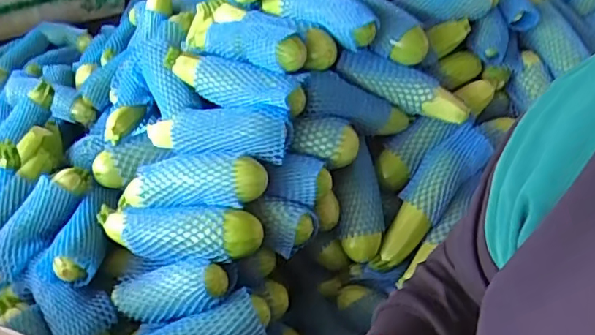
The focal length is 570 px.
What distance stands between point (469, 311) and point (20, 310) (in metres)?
0.624

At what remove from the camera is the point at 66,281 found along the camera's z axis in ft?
2.544

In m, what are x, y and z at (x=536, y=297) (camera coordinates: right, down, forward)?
(0.113, 0.061, 0.269)

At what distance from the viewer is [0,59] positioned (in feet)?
4.801

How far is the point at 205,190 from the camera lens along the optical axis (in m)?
0.753

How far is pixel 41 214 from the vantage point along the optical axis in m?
0.845

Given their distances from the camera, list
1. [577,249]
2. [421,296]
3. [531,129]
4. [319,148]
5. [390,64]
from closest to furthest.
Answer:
[577,249] → [531,129] → [421,296] → [319,148] → [390,64]

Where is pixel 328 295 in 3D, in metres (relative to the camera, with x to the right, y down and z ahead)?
(0.048, 0.199, 0.889)

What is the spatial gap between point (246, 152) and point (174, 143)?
0.375 feet

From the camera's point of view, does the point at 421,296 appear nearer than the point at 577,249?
No

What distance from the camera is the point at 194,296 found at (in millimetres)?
725

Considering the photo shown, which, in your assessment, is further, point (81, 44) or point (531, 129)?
point (81, 44)

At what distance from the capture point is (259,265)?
30.73 inches

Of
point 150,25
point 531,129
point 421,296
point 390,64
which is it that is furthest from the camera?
point 150,25

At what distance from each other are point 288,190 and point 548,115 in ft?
1.673

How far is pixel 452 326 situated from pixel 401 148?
55.1cm

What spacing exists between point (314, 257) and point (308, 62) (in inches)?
11.67

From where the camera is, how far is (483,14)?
1006mm

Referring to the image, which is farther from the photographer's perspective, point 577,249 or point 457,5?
point 457,5

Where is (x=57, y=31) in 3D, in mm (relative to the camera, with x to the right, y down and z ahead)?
(-646, -367, 1532)

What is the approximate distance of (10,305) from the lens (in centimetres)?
77.3

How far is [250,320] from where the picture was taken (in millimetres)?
723

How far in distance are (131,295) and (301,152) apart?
0.306 meters
